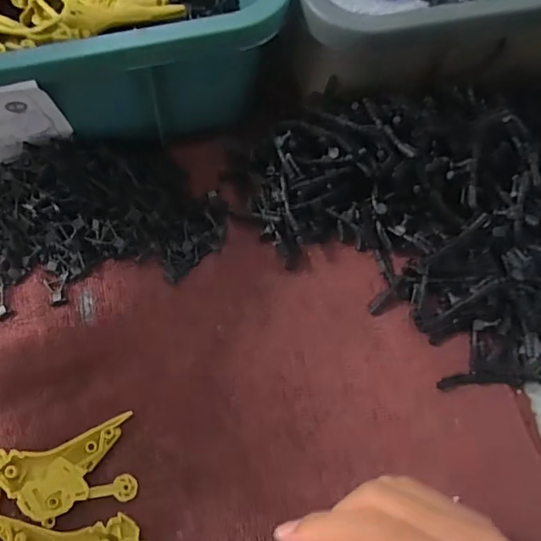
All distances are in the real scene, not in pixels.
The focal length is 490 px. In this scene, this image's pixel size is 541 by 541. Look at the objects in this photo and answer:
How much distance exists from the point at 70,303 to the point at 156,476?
0.409 feet

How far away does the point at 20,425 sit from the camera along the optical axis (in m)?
0.269

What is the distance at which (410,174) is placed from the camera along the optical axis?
0.333 meters

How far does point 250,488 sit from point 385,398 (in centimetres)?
10.0

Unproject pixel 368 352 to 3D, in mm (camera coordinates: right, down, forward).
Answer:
(60, 54, 315)

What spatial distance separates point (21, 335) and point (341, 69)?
0.264 m

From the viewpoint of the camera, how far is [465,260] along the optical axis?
334mm

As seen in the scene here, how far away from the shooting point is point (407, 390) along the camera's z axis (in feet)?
1.006

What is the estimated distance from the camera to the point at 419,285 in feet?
1.065

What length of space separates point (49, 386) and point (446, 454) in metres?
0.242

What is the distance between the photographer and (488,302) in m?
0.317

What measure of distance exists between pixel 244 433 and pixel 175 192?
169 millimetres

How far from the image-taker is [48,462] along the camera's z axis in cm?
25.7

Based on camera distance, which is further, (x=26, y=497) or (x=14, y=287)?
(x=14, y=287)

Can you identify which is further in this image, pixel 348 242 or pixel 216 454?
pixel 348 242

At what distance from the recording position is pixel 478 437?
0.298 meters

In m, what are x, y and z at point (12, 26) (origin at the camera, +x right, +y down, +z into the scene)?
(-0.181, -0.168, 0.337)

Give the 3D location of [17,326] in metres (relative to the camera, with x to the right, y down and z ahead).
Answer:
(-0.165, 0.037, 0.296)

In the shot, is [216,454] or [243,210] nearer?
[216,454]

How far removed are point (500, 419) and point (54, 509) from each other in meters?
0.268

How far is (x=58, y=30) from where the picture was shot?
0.333m
